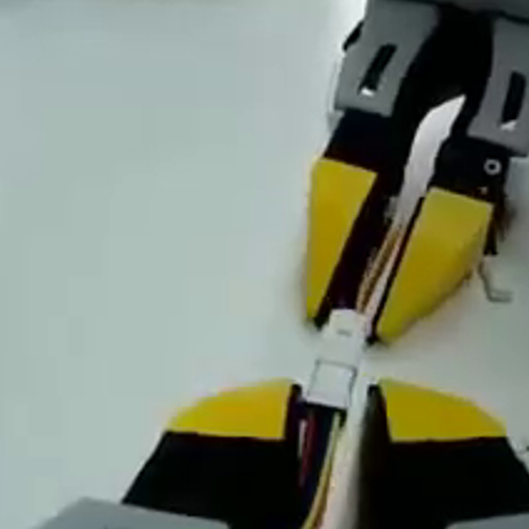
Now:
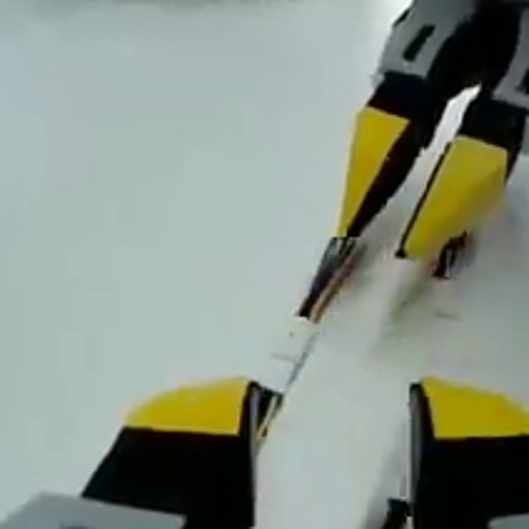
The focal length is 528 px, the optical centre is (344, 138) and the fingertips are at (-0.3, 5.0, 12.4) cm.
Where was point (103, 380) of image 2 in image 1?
[94, 378]
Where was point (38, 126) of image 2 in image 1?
[2, 115]
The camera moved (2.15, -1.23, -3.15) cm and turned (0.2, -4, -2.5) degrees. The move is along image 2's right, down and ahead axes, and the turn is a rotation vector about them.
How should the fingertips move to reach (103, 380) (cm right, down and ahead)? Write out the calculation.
Same point in image 1: (94, 378)
Lens distortion: too large to triangulate
Depth: about 14.8 cm
Right of the camera: about -8.0 cm
Down from the camera: about 8.0 cm
Offset = (right, down, depth) - fingertips = (-8.0, 8.0, 14.8) - (-0.3, 5.0, 12.4) = (-7.7, 3.0, 2.4) cm
Between the fingers? no
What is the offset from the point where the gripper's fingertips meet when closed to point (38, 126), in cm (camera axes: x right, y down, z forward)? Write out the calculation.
Same point in image 1: (2, 115)
Lens distortion: too large to triangulate
Depth: about 29.6 cm
Right of the camera: about -19.5 cm
Down from the camera: about -0.8 cm
Offset = (right, down, depth) - fingertips = (-19.5, -0.8, 29.6) - (-0.3, 5.0, 12.4) = (-19.2, -5.8, 17.2) cm
Between the fingers? no
